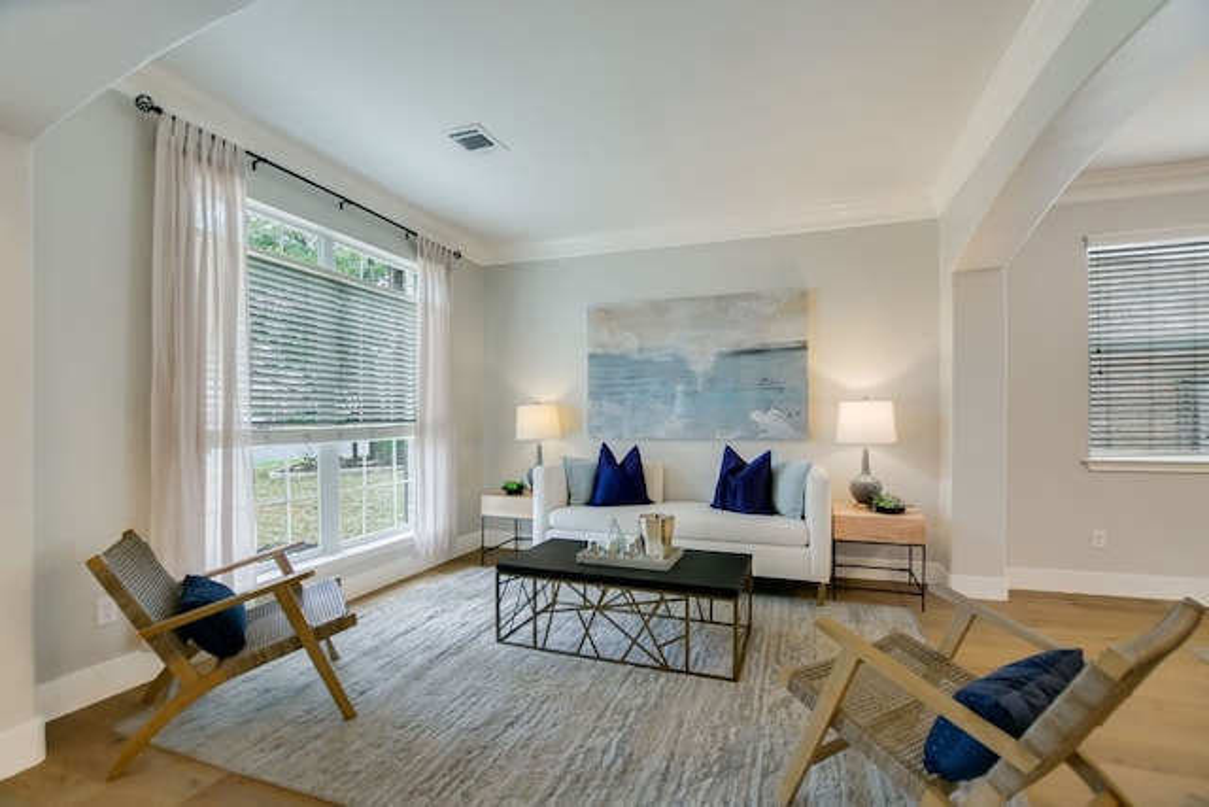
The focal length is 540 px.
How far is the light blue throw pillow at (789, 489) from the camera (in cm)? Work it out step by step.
Endpoints: (795, 460), (786, 518)
Actual size ≈ 40.0 cm
Apparent size = sqrt((795 - 786)^2 + (518 - 460)^2) = 59 px
Distance = focal length * actual size / apparent size = 540 * 40.0 / 59 = 366.1 cm
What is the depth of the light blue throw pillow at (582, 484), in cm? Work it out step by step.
Endpoints: (579, 457), (579, 506)
Actual size ≈ 38.4 cm
Apparent size = 506 - 457 = 49 px
Distance = focal length * actual size / apparent size = 540 * 38.4 / 49 = 423.2 cm
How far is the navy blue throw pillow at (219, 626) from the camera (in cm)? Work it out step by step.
Endpoints: (211, 578), (211, 655)
Actual size ≈ 28.9 cm
Apparent size = 655 - 578 = 77 px
Distance = focal length * actual size / apparent size = 540 * 28.9 / 77 = 202.7 cm
